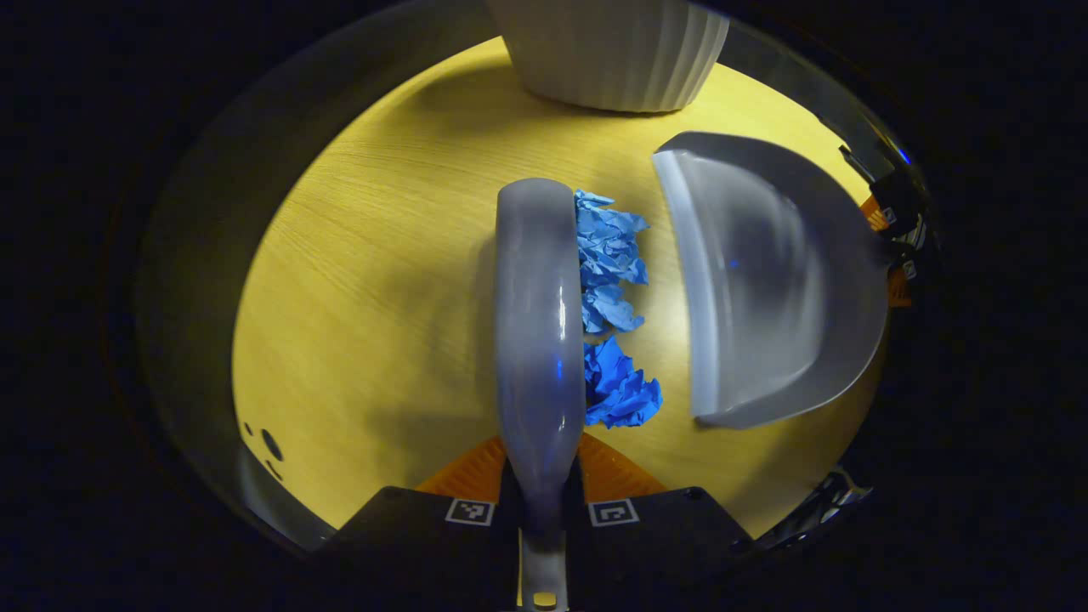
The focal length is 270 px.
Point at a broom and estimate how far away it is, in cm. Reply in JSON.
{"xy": [538, 323], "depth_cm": 10.9}
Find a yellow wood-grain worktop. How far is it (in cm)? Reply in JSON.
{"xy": [382, 281], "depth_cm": 16.2}
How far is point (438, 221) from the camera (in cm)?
16.3
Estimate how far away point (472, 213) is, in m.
0.163
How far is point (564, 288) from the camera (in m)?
0.115
